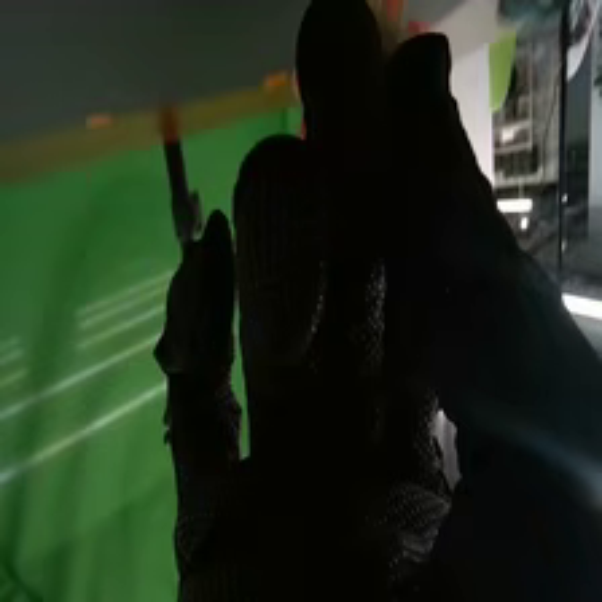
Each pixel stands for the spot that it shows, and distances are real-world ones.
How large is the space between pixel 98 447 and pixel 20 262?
17.58 inches

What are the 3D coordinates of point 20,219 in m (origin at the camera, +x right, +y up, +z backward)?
(-0.949, 0.150, -1.006)

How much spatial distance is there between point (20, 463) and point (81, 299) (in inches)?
14.82

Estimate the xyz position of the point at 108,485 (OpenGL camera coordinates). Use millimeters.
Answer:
(-759, -407, -1170)

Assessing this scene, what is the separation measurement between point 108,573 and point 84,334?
0.541 meters

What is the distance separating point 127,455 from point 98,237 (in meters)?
0.484

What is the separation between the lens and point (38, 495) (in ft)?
3.574

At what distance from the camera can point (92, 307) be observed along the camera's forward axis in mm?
1118

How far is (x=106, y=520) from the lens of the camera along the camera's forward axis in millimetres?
1173

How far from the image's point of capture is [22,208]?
3.300ft

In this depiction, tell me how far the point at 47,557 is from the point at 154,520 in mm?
360

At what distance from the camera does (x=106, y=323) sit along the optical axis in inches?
44.78

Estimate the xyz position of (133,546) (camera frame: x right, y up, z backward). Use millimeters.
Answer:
(-686, -560, -1207)

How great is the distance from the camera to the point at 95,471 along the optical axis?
1.152m

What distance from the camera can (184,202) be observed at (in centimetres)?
38.4

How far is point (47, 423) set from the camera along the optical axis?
1.086 metres

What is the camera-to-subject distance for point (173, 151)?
370 millimetres
